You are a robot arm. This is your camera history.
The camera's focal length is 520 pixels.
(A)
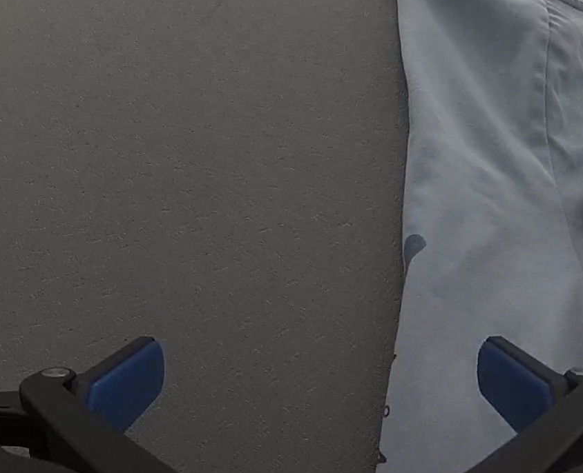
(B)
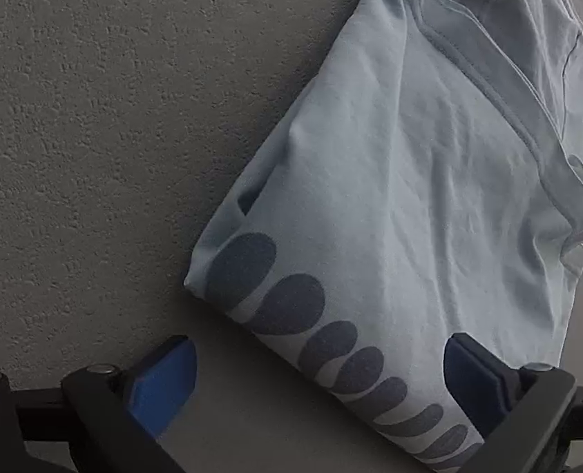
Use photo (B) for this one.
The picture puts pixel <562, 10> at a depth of 319 mm.
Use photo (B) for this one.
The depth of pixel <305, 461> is 187 mm.
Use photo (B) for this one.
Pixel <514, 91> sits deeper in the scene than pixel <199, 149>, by 63 mm.
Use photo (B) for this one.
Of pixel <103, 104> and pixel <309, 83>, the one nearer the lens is pixel <103, 104>.
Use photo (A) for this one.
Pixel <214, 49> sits 239 mm from the camera.
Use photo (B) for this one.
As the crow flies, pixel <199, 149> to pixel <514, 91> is 153 mm.
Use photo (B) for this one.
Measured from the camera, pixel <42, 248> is 124 mm away.
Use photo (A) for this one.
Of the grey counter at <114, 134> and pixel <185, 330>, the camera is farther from the grey counter at <114, 134>.
